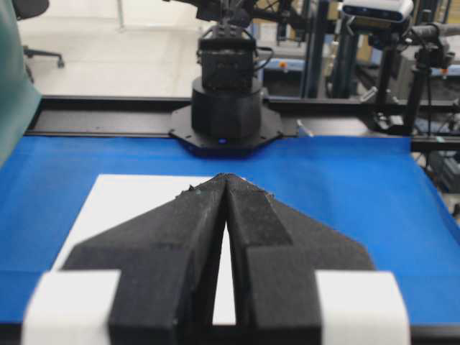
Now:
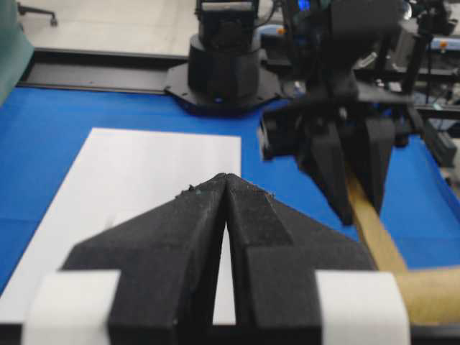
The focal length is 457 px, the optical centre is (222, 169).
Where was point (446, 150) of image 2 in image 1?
[453, 176]
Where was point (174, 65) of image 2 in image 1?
[178, 107]
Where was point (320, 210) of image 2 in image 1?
hidden
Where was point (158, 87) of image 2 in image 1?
[163, 130]
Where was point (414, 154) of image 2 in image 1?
[419, 189]
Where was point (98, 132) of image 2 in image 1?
[104, 178]
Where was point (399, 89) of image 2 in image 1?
[400, 122]
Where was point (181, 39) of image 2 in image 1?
[186, 76]
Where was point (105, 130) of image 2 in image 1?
[111, 176]
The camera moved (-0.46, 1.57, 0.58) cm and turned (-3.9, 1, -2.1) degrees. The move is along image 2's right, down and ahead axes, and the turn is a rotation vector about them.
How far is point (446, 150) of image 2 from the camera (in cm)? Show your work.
Same point in image 1: (453, 176)
Lens distortion: small
Without the rotation = (453, 176) rotated by (3.9, -1, 2.1) degrees = (443, 153)
Disparity in x = 443 - 446 = -3 px, too small to triangulate
Estimated depth ≈ 188.1 cm
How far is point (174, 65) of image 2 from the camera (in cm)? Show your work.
Same point in image 1: (178, 107)
Lens distortion: small
Without the rotation = (178, 107) rotated by (3.9, -1, 2.1) degrees = (172, 73)
Disparity in y = 73 - 65 = 8 px, too small to triangulate
Estimated depth ≈ 89.9 cm
